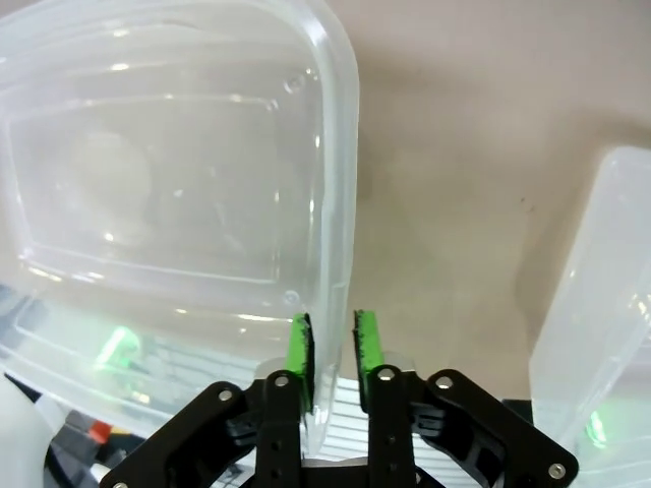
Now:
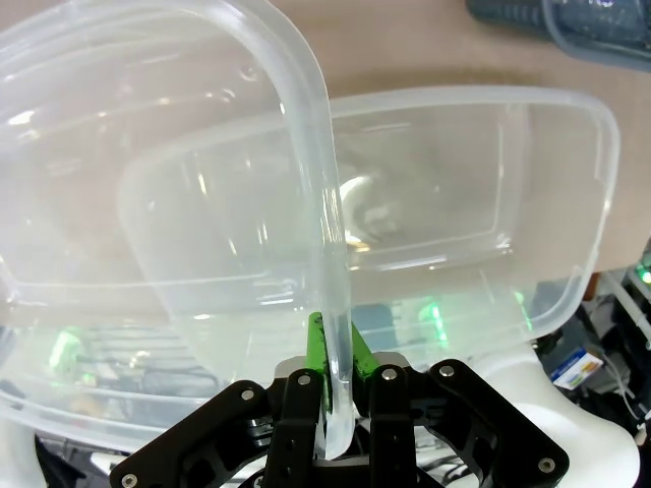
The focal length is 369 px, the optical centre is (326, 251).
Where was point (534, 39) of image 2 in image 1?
out of view
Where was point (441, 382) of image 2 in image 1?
on the gripper
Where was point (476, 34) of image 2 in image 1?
out of view
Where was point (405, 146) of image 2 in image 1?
out of view
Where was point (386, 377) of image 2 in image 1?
on the gripper
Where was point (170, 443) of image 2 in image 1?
on the gripper
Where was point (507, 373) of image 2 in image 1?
out of view
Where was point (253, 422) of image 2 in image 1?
on the gripper
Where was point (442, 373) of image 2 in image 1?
on the gripper
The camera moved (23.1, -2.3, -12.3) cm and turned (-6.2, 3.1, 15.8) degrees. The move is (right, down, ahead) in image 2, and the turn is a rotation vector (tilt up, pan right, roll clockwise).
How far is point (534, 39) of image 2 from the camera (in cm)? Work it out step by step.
In image 1: out of view, so can't triangulate
Depth: about 23.1 cm
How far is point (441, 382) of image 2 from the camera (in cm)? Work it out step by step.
In image 1: it moves with the camera, so can't triangulate
Depth: about 10.1 cm
